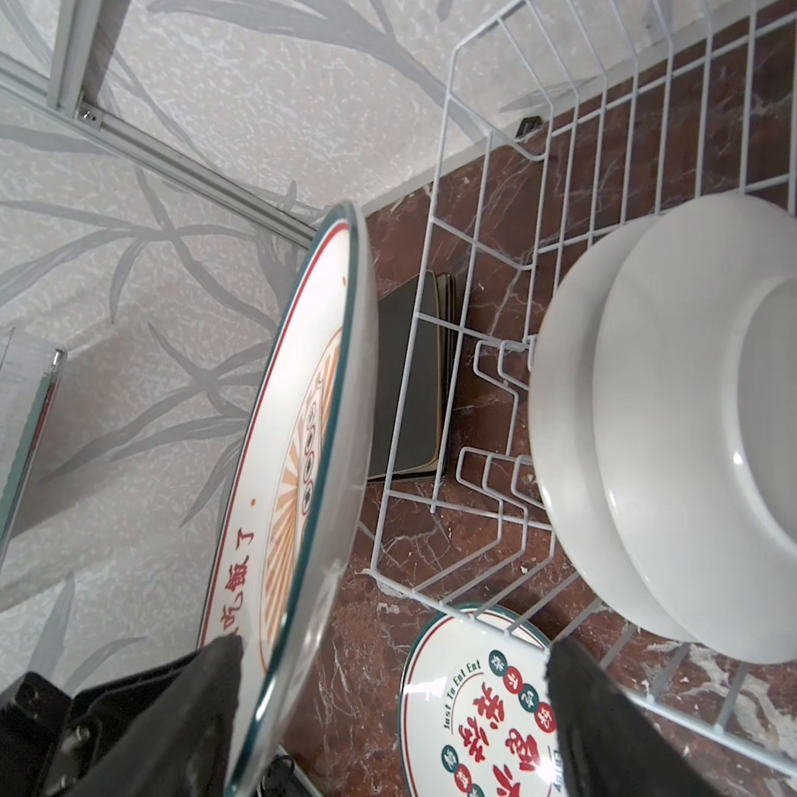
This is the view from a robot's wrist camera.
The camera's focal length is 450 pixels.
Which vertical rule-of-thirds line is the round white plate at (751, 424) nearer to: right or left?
right
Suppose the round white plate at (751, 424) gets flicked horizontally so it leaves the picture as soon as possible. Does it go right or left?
right
